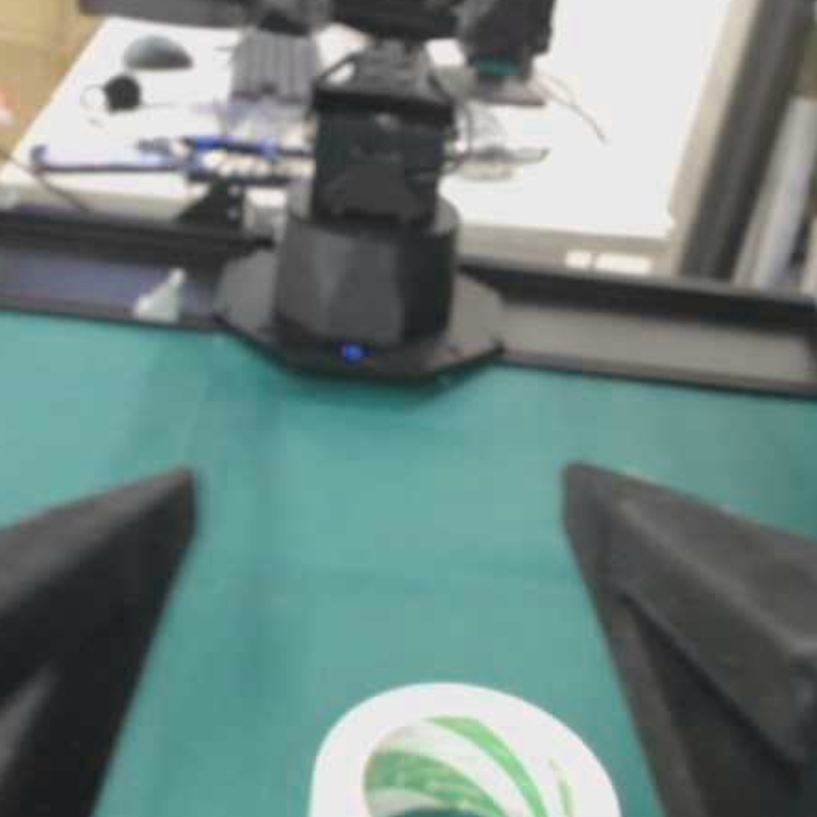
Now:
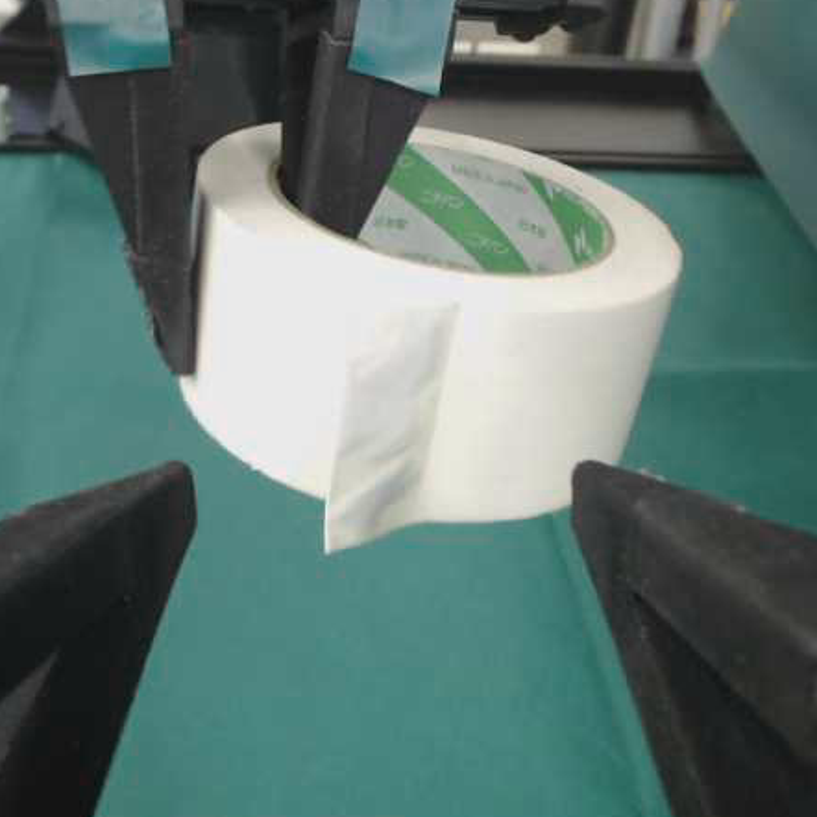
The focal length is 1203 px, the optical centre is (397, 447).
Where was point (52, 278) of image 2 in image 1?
[205, 446]
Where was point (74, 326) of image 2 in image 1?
[222, 492]
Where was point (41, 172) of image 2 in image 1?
[203, 350]
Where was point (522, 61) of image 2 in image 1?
[646, 282]
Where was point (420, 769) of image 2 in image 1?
out of view
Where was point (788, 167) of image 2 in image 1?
out of view
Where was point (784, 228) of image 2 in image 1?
out of view
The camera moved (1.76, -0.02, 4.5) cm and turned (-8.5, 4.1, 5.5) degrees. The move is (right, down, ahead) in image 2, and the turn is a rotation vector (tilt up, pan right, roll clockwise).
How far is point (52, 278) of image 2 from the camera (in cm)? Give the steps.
In image 1: (205, 446)
Lens distortion: small
Without the rotation = (205, 446) rotated by (8.5, -4.1, -5.5) degrees = (105, 288)
Shift in x = 105 − 52 = 53 px
Pixels from centre = 105 − 397 = -292 px
Depth = (focal length × move right − pixels from centre × move ahead) ÷ shift = (1203 × 1.76 − (-292) × 4.5) ÷ 53 = (2117.28 − (-1314)) ÷ 53 = 3431.28 ÷ 53 = 64.7 cm
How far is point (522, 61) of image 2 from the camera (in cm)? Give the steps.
In image 1: (646, 282)
Lens distortion: small
Without the rotation = (646, 282) rotated by (8.5, -4.1, -5.5) degrees = (538, 78)
Shift in y = 78 − 61 = 17 px
Pixels from centre = 78 − 447 = -369 px
Depth = (focal length × move down − pixels from centre × move ahead) ÷ shift = (1203 × (-0.02) − (-369) × 4.5) ÷ 17 = (-24.06 − (-1660.5)) ÷ 17 = 1636.44 ÷ 17 = 96.3 cm
